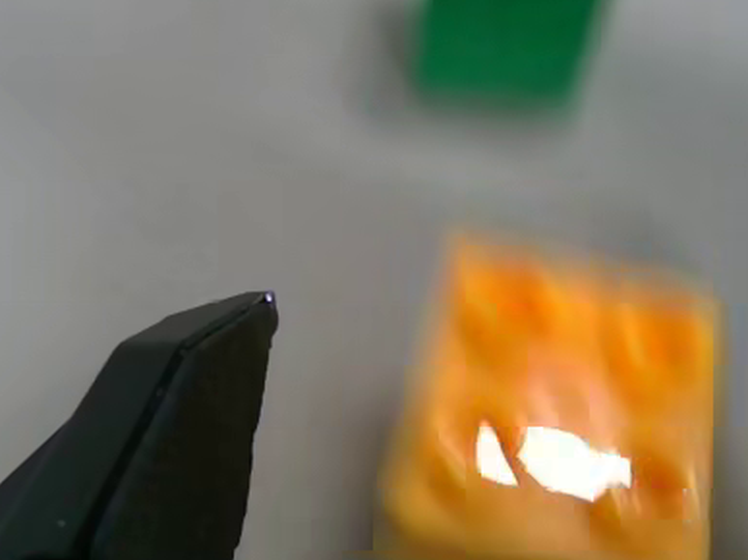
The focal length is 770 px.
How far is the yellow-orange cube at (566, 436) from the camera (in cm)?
9.0
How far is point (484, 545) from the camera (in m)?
0.08
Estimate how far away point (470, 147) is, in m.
0.14
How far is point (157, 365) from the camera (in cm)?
7.1
